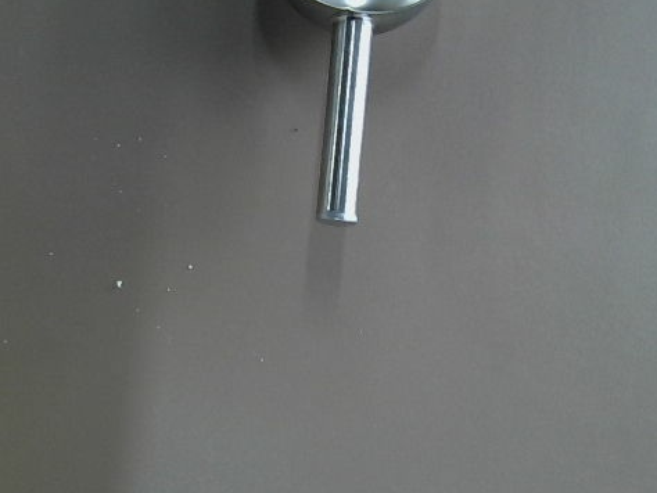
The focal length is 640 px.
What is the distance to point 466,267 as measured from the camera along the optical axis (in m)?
0.350

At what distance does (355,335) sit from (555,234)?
123mm

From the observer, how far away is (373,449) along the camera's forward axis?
13.54 inches

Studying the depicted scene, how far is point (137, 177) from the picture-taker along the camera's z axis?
0.329 m

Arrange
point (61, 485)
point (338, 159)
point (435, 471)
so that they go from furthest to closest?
point (435, 471), point (61, 485), point (338, 159)

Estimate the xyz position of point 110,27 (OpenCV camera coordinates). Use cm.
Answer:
(-11.2, -11.2, 32.7)

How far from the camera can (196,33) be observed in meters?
0.332

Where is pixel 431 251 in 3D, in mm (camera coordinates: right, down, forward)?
(56, 3, 348)

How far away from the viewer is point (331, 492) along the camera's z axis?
0.341 metres

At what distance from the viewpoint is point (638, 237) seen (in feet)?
1.186

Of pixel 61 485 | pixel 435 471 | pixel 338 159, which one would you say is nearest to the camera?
pixel 338 159

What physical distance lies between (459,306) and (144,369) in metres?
0.170

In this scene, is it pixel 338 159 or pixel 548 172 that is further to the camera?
pixel 548 172

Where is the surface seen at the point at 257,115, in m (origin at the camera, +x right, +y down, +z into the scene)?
(-0.037, -0.069, 0.336)

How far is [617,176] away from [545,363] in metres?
0.111

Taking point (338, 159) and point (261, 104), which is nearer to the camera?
point (338, 159)

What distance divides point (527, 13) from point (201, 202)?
20.4 centimetres

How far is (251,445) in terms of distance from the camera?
0.336 meters

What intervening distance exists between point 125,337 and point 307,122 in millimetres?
147

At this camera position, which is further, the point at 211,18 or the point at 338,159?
the point at 211,18

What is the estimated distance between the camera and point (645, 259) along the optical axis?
1.188 ft

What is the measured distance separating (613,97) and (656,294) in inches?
4.42

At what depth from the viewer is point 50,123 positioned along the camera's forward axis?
1.061 feet
